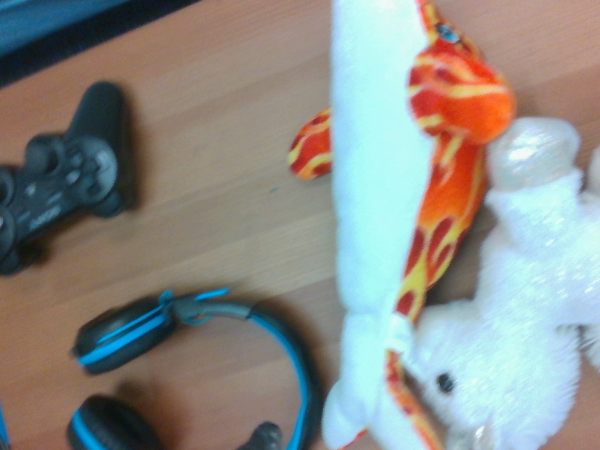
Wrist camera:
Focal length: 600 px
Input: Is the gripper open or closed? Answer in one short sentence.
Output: The gripper can't be made out in this photo, so I can't tell.
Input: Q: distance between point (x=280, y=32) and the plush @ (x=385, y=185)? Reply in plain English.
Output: approx 16.2 cm
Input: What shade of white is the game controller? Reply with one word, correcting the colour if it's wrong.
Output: Black
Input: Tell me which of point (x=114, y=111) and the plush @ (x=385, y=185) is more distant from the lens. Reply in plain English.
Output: That would be point (x=114, y=111).
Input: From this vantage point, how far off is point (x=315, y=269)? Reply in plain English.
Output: That's 40.8 cm.
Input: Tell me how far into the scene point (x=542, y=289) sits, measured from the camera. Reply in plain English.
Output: 29.8 cm from the camera.
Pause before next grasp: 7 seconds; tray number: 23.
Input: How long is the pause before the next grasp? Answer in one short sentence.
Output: The pause before the next grasp is 7 seconds.
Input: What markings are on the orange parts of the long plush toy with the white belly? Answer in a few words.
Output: Red and yellow blotches and streaks
